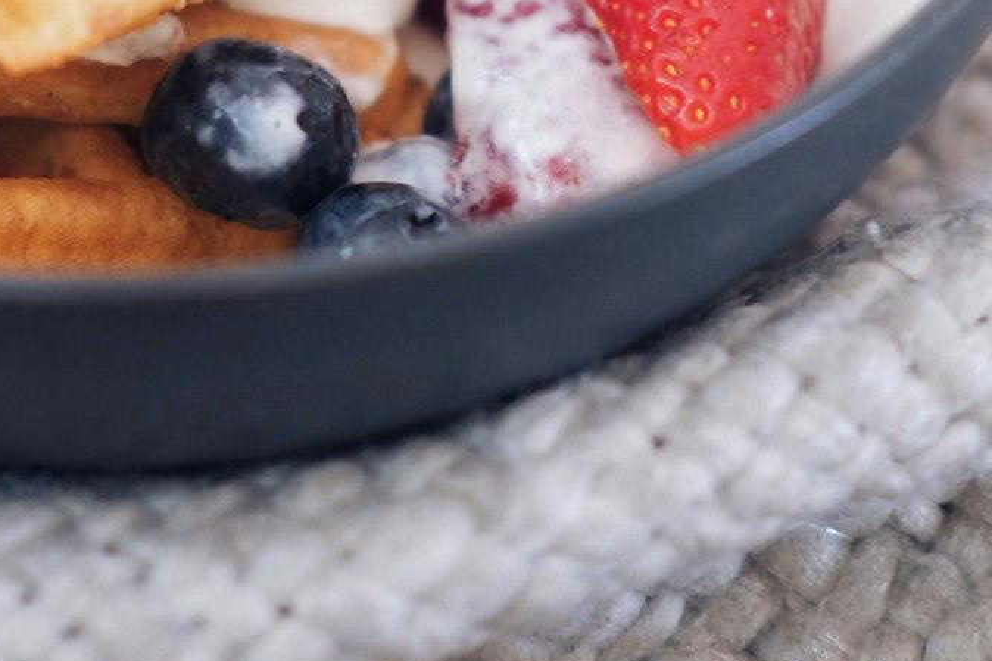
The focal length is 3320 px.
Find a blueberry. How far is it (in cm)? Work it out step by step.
Location: (249, 133)
Opposite edges: (147, 106), (355, 156)
Size in the image = √((355 - 147)² + (156 - 106)²) = 214 px
Physical size ≈ 1.7 cm
Distance = focal length × physical size / size in the image = 3320 × 1.7 / 214 = 26.4 cm
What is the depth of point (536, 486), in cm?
25.5
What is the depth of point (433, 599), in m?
0.251
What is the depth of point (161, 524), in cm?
25.8
